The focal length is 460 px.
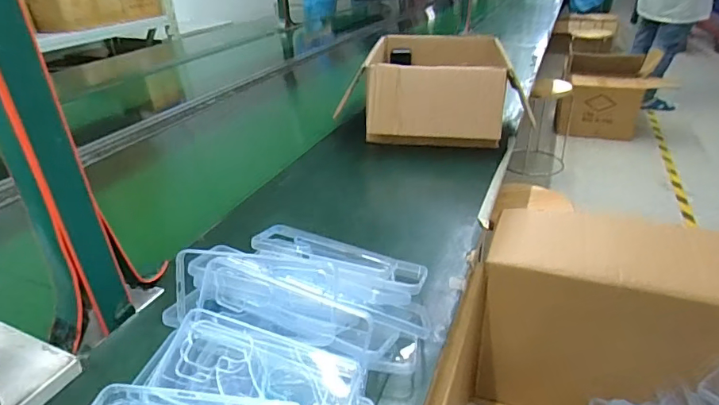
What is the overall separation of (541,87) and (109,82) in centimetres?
223.0

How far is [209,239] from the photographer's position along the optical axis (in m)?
0.685

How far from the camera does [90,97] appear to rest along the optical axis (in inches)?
95.07

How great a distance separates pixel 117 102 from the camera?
2.517m

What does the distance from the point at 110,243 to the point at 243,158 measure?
0.846m

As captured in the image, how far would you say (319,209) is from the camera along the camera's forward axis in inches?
30.15

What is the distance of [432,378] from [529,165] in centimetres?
213.5

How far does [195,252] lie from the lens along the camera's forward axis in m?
0.488

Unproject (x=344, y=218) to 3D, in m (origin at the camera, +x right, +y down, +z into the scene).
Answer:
(-0.024, 0.026, 0.737)

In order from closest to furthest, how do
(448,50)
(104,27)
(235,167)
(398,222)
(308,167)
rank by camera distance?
(398,222) → (308,167) → (448,50) → (235,167) → (104,27)

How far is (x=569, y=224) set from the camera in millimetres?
782

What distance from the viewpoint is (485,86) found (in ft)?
2.843

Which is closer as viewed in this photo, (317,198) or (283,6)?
(317,198)

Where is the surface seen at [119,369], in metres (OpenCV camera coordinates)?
(-0.255, 0.177, 0.489)

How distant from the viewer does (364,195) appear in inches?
32.17

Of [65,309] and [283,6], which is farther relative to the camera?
[283,6]

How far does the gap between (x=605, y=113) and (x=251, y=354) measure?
2.664 meters

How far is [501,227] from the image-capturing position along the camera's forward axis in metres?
0.829

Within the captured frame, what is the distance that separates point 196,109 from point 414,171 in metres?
0.637

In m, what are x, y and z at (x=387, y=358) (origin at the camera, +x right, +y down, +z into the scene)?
(0.028, 0.156, 0.461)

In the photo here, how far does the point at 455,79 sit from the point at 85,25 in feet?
7.671

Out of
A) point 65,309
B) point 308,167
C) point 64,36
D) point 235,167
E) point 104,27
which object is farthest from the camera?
point 104,27

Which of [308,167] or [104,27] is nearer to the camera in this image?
[308,167]
